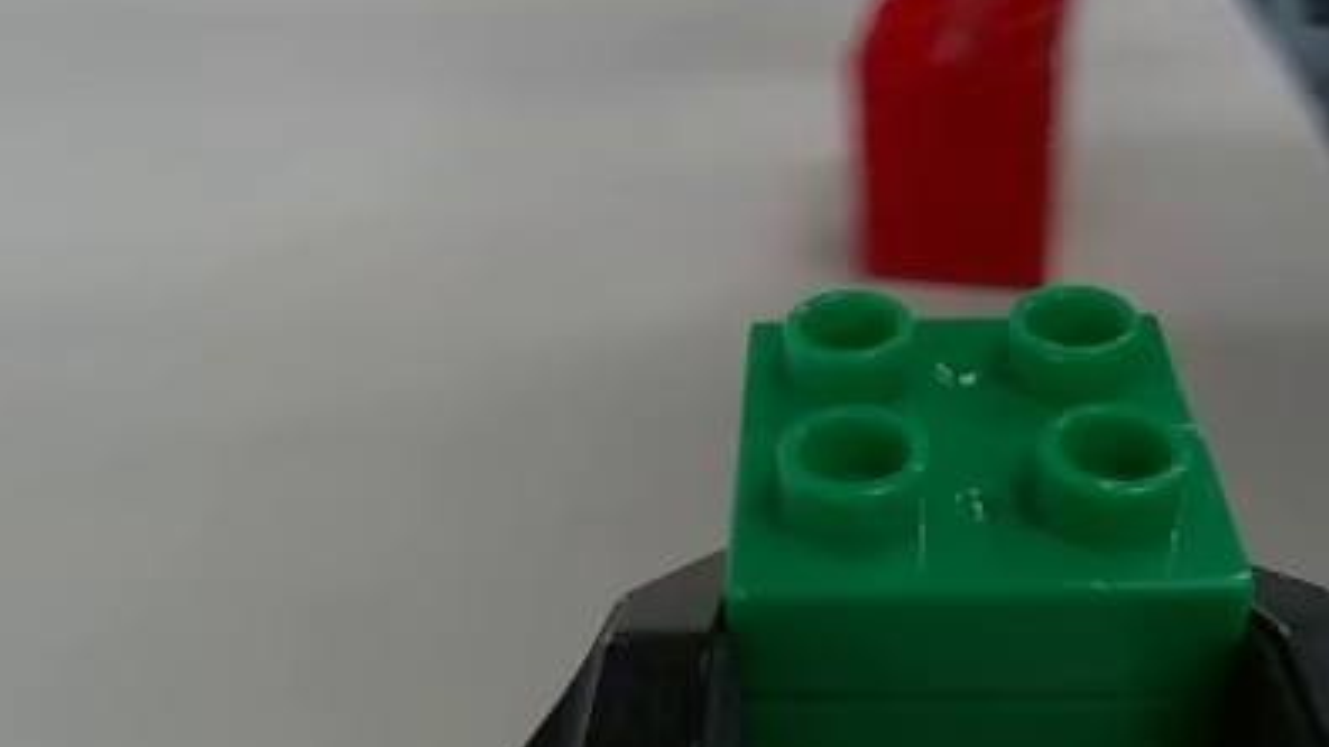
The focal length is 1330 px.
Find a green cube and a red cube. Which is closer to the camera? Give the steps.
Green cube: at (984, 556), depth ≈ 8.1 cm
Red cube: at (957, 116), depth ≈ 19.2 cm
Comparison: 8.1 < 19.2
Closer: green cube
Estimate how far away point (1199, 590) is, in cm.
7.9
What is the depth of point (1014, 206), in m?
0.200
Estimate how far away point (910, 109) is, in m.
0.193
